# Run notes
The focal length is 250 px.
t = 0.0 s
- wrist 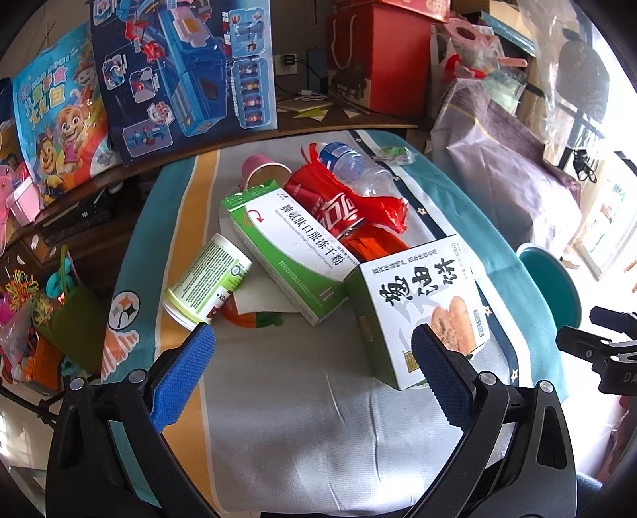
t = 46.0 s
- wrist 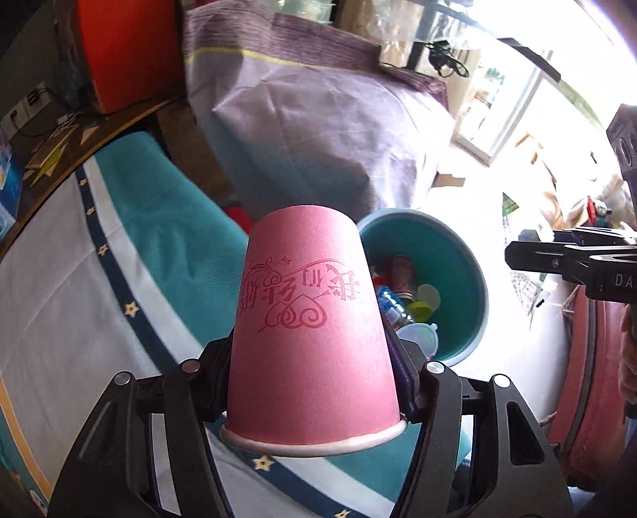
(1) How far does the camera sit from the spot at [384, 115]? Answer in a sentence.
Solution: The spot at [384, 115] lies at roughly 37.3 centimetres from the camera.
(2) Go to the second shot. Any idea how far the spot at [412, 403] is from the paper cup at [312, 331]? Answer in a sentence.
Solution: The distance of the spot at [412, 403] from the paper cup at [312, 331] is about 4.1 centimetres.
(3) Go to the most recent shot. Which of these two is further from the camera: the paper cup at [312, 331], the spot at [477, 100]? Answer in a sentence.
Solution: Out of the paper cup at [312, 331] and the spot at [477, 100], the one further from the camera is the spot at [477, 100].
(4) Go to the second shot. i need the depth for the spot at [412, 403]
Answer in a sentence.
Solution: The picture puts the spot at [412, 403] at a depth of 6.4 centimetres.
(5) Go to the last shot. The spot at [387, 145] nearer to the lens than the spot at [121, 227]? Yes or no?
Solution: no
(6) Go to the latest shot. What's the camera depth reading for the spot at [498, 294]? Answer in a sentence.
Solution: The spot at [498, 294] lies at roughly 80.4 centimetres from the camera.
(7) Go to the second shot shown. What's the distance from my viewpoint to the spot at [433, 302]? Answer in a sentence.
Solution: The spot at [433, 302] is at a depth of 38.9 centimetres.
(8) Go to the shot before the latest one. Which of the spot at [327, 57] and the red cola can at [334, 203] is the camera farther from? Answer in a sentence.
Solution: When the spot at [327, 57] and the red cola can at [334, 203] are compared by camera distance, the farther is the spot at [327, 57].
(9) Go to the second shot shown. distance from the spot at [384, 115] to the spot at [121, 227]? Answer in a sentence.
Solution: distance from the spot at [384, 115] to the spot at [121, 227] is roughly 44.3 centimetres
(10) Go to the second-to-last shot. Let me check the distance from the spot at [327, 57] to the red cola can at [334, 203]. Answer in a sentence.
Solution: The estimated distance from the red cola can at [334, 203] to the spot at [327, 57] is 81.2 centimetres.
